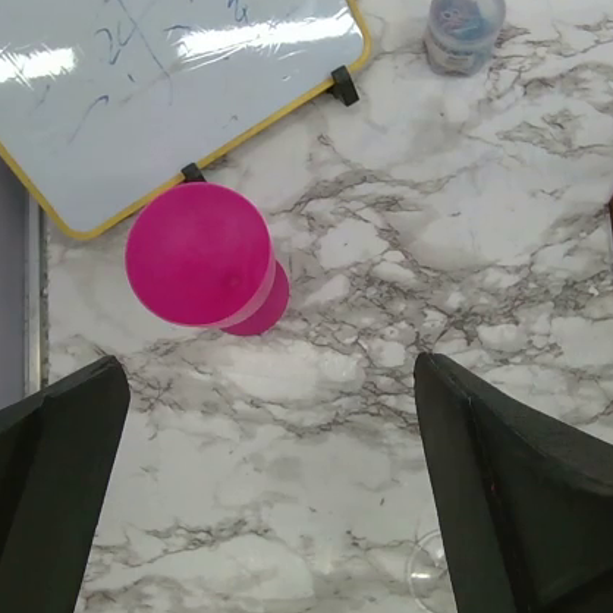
(1) The gripper must shift which way to line up with the small cup near (x=470, y=8), left or right?
Solution: Right
(2) Estimate the straight-line distance from the gripper tips to the whiteboard near (x=113, y=60). [mm] A rough figure will do. Say it as you would aloud.
Solution: Three hundred seventy millimetres
(3) depth from camera for the small cup near (x=470, y=8)
[mm] A rough figure will do. Say it as you would aloud.
Solution: Four hundred forty-nine millimetres
